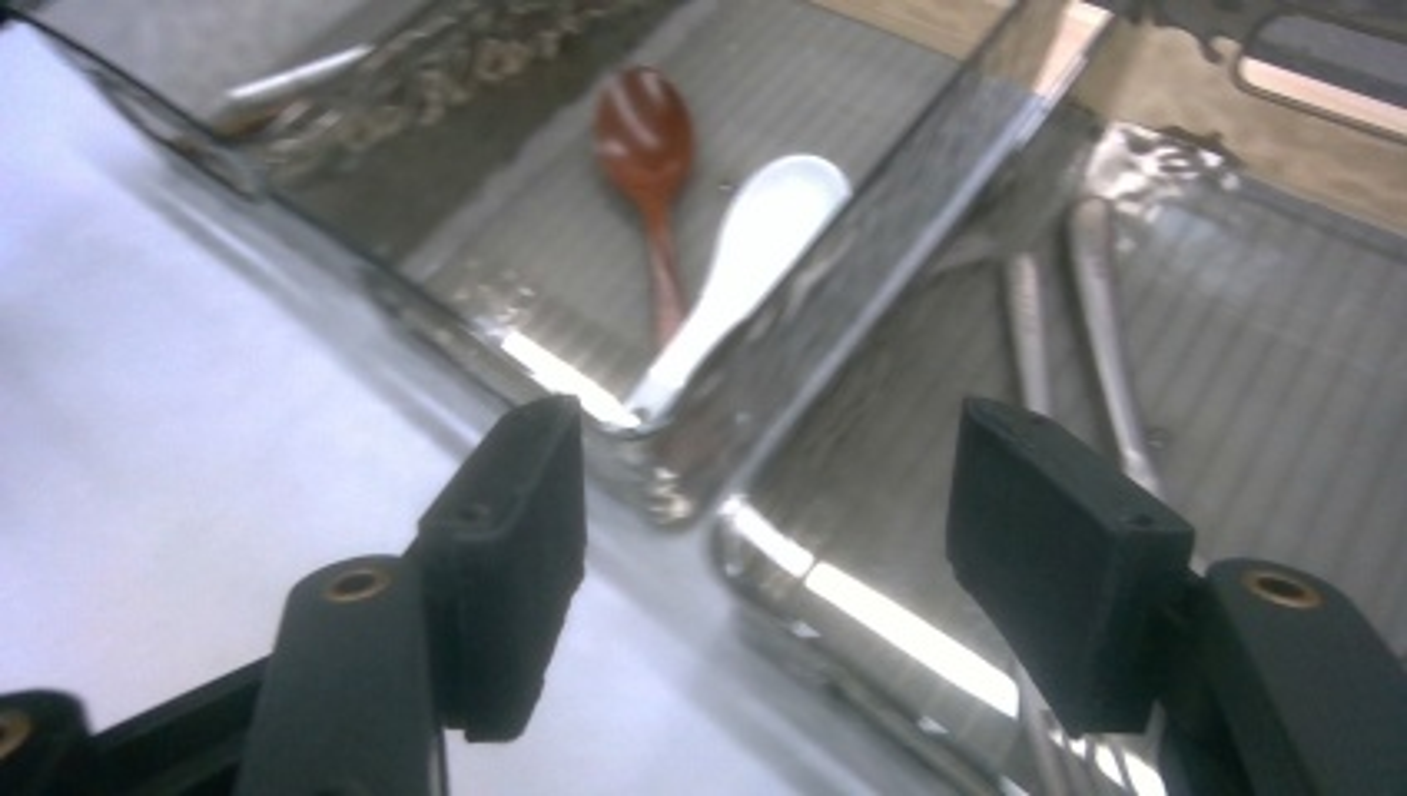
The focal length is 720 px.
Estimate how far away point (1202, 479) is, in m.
0.222
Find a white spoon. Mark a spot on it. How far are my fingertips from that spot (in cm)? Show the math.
Where the fingertips would meet: at (759, 440), depth: about 11.2 cm
White spoon: at (794, 194), depth: about 26.2 cm
Ahead = object depth - fingertip depth = 26.2 - 11.2 = 15.0 cm
Right of the fingertips: about 2.5 cm
Down from the fingertips: about -8.1 cm
Distance = sqrt(ahead^2 + right^2 + down^2) = sqrt(15.0^2 + 2.5^2 + (-8.1)^2) = 17.2 cm
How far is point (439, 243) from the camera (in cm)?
29.5
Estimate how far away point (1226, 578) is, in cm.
6.5
